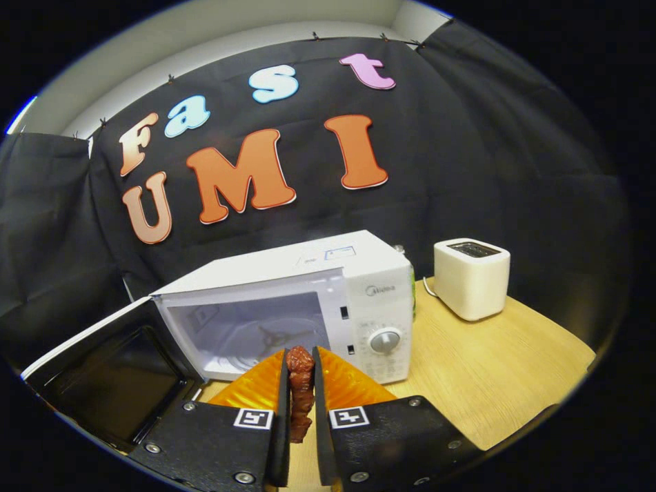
Prompt: Quick one: depth of the surface at <175, 240>, in millimetres?
Response: 694 mm

Prompt: does the surface at <294, 108> sit closer to the lens than the surface at <206, 359> does
True or false?
Response: false

Prompt: am i right that the surface at <442, 234> is further from camera than the surface at <181, 374>
True or false?
Response: true

Prompt: Compute the norm of the vector from the surface at <336, 212> to the surface at <294, 108>. In millimetres, please.
Response: 440 mm

Prompt: Can you estimate how far the surface at <349, 97> is from the surface at <442, 234>, in millimetres?
Response: 637 mm

Prompt: What's the depth of the surface at <336, 212> in this frame, in millimetres?
Response: 695 mm

Prompt: Using depth, how far is the surface at <175, 240> from the surface at <181, 374>, in millimetres?
Response: 604 mm

